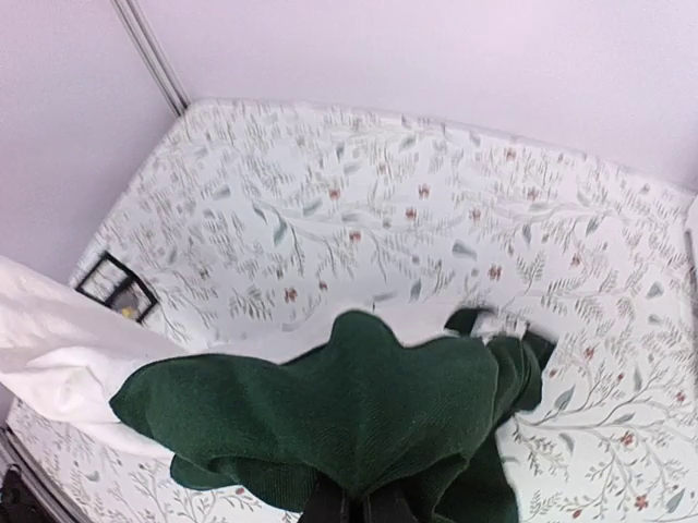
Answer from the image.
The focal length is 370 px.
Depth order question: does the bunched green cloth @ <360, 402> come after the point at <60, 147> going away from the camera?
No.
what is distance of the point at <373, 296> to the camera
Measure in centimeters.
About 40.9 cm.
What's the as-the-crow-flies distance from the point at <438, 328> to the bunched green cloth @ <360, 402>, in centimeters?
About 30.6 cm.
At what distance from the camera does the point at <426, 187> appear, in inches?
About 18.6 in.
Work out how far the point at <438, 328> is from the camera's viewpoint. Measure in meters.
About 0.380 m.
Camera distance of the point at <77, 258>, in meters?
About 0.547 m.
